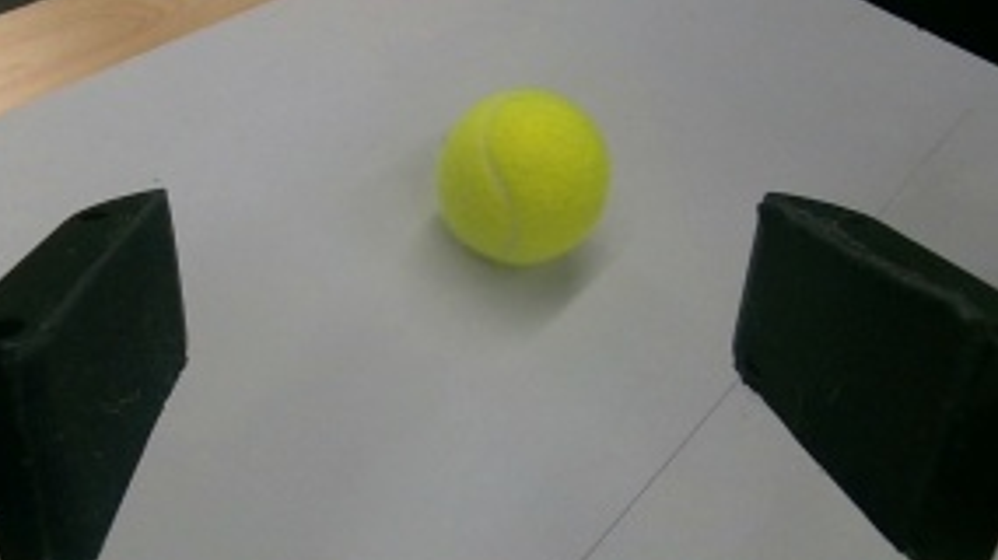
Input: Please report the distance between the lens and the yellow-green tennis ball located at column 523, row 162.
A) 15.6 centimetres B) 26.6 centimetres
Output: B
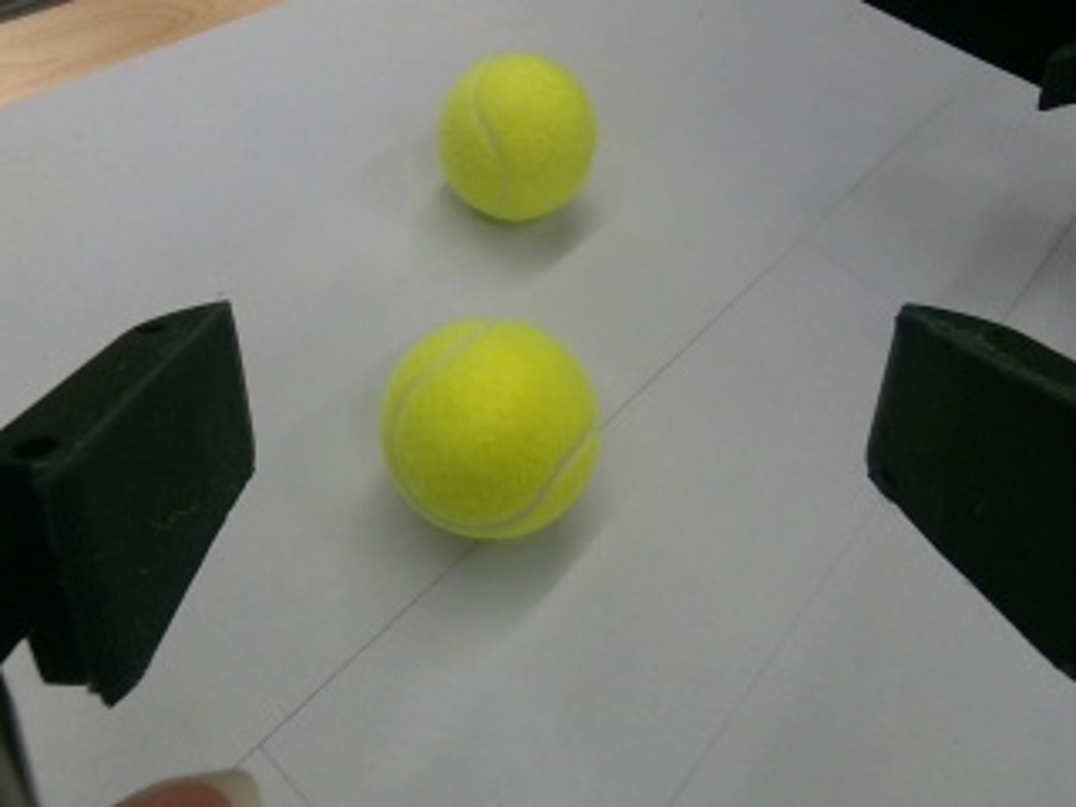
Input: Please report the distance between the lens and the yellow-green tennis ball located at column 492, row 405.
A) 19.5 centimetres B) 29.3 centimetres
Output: A
